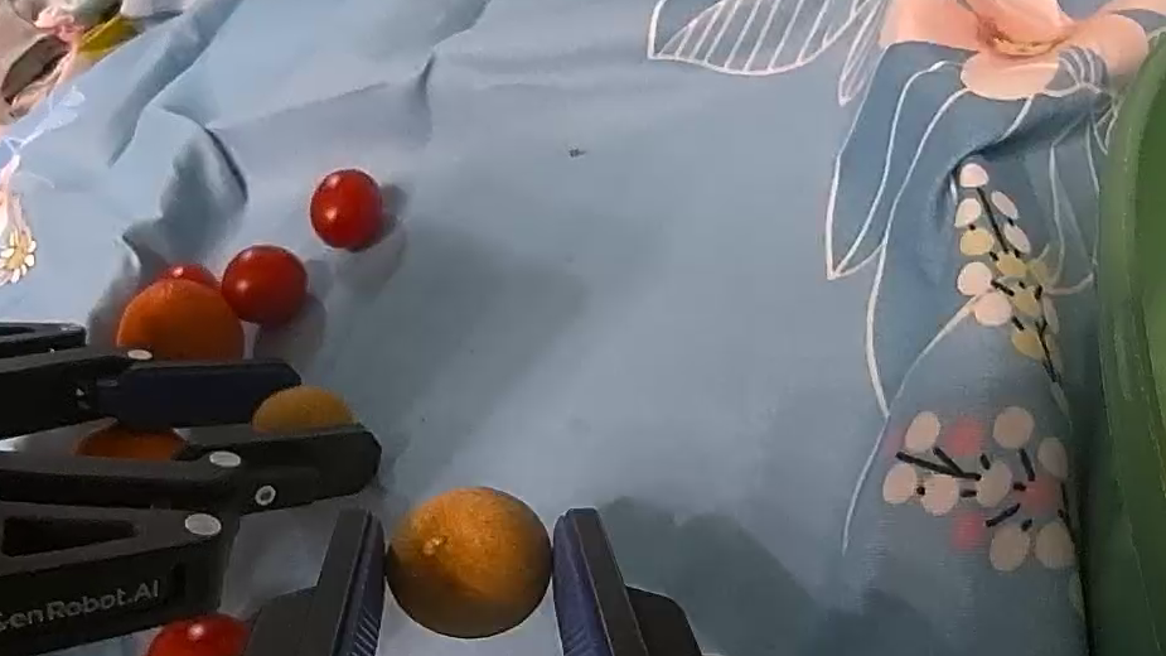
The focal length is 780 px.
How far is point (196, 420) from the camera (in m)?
0.20
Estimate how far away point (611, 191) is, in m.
0.23
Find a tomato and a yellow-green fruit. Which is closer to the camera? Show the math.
Tomato: at (349, 198), depth ≈ 26.0 cm
Yellow-green fruit: at (469, 556), depth ≈ 11.4 cm
Comparison: 11.4 < 26.0
Closer: yellow-green fruit
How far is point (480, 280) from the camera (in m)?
0.23
